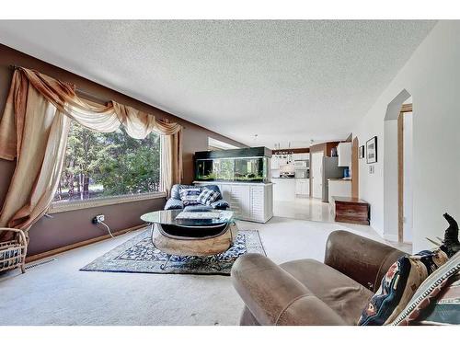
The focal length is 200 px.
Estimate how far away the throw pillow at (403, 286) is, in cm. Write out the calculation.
Edge pixels: (436, 248), (367, 325)
True span ≈ 35.0 cm
Span in pixels = √((436 - 367)² + (325 - 248)²) = 103 px
Distance = focal length × true span / span in pixels = 200 × 35.0 / 103 = 68.0 cm
